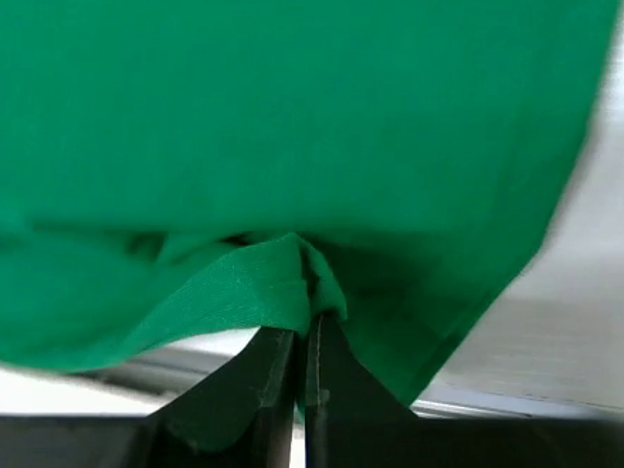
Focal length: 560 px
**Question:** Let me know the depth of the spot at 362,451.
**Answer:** 1.3 in.

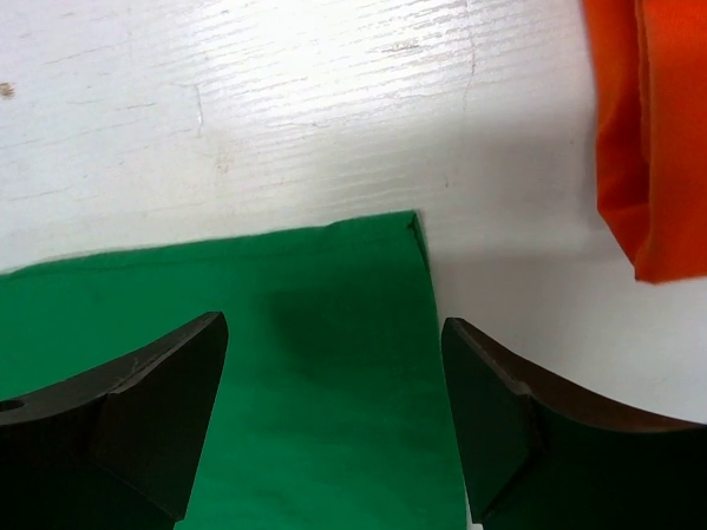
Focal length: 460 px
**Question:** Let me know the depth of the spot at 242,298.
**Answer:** 7.1 in.

